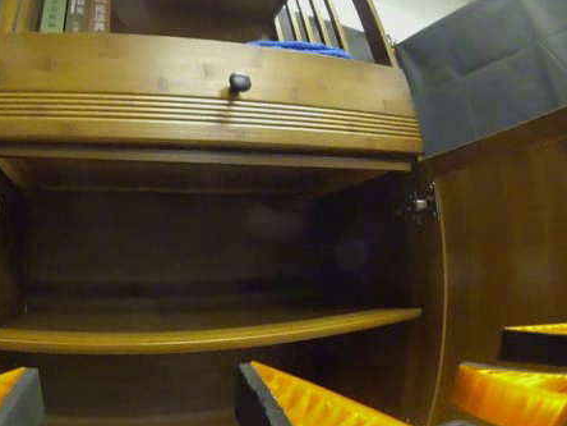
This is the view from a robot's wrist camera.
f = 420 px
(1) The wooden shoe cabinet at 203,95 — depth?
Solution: ~43.4 cm
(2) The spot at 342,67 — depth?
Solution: ~53.1 cm
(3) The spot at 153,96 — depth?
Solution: ~40.9 cm
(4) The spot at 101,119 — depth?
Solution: ~37.8 cm
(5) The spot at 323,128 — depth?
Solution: ~49.1 cm
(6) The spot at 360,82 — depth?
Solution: ~53.8 cm
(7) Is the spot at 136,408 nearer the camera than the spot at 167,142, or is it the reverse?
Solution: the spot at 167,142
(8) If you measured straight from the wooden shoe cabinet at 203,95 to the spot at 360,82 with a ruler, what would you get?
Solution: ~23.2 cm
